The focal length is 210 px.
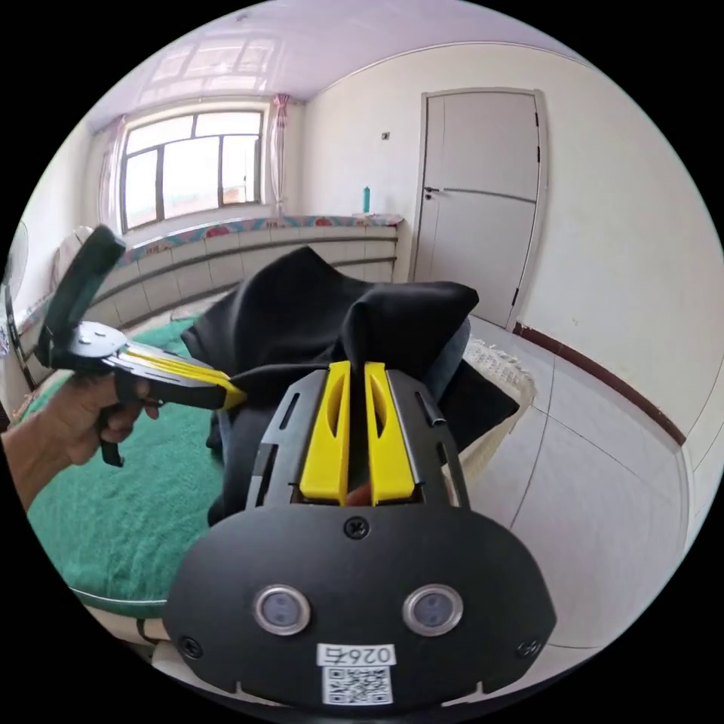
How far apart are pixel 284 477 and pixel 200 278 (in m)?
1.735

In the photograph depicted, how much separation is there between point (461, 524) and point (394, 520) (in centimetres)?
1.9

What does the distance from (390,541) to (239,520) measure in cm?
4.1

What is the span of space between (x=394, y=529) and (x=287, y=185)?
384.2 cm

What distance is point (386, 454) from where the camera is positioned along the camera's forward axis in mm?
70

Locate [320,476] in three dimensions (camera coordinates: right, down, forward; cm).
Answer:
(-1.3, 3.6, 6.3)

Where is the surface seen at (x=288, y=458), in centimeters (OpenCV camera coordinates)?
(-2.5, 3.2, 6.7)

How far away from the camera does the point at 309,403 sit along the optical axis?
0.088 m

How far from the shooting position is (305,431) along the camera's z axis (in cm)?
7.6

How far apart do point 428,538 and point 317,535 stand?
2.9 centimetres

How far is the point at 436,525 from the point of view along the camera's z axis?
0.044 m

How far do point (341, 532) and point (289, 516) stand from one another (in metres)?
0.015

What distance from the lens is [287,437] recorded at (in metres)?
0.074

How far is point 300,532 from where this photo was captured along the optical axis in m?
0.043

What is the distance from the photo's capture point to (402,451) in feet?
0.231

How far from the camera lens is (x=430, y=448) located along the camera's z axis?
70 mm

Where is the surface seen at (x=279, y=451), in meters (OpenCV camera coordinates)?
(-0.030, 0.031, 0.069)

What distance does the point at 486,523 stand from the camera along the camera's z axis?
0.042 meters
